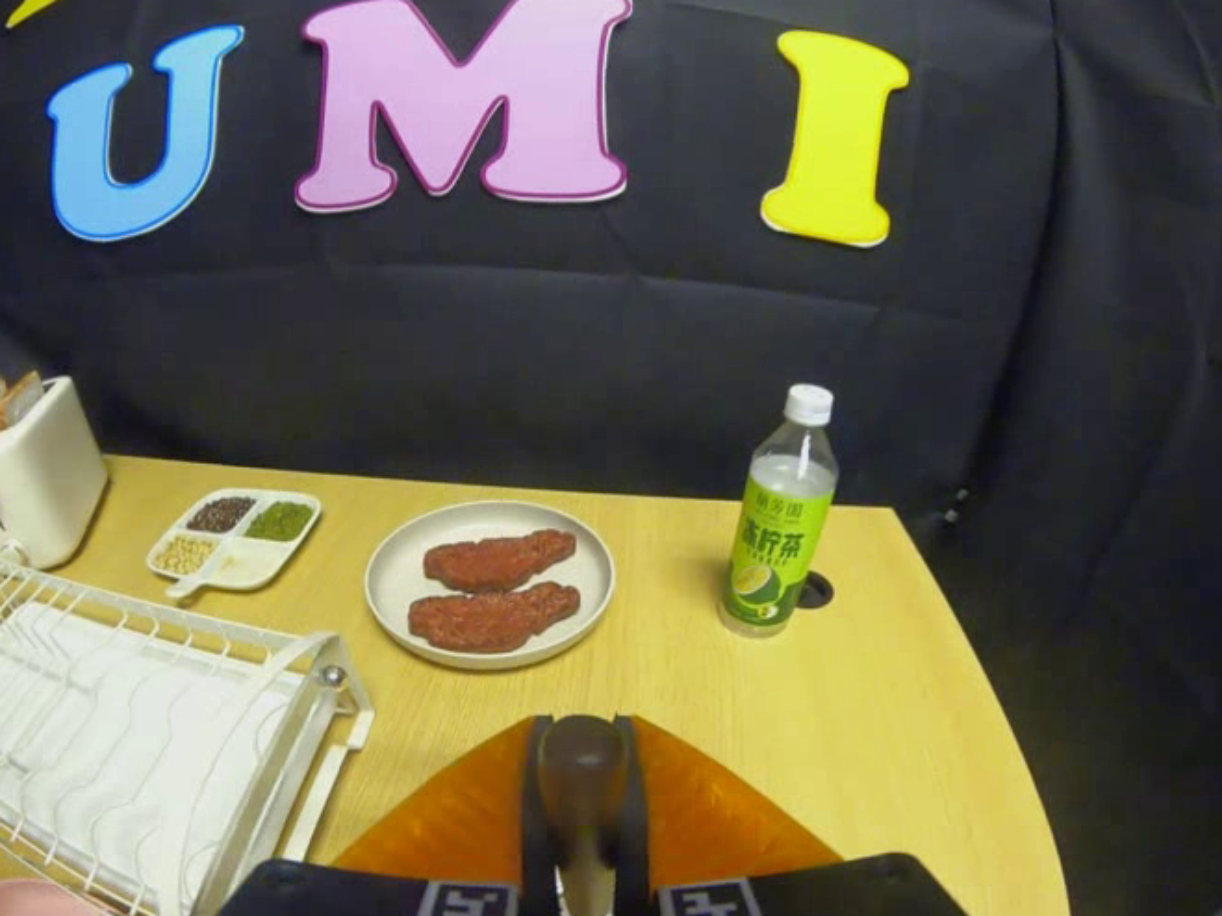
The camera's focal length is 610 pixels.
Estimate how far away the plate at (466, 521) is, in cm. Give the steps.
Physical span ≈ 19.0 cm
Opposite edges: (366, 585), (612, 585)
Apparent span = 612 - 366 = 246 px
Depth = focal length · physical span / apparent span = 610 · 19.0 / 246 = 47.1 cm
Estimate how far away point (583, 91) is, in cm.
47.3
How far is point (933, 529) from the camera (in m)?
0.786
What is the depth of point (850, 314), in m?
0.608
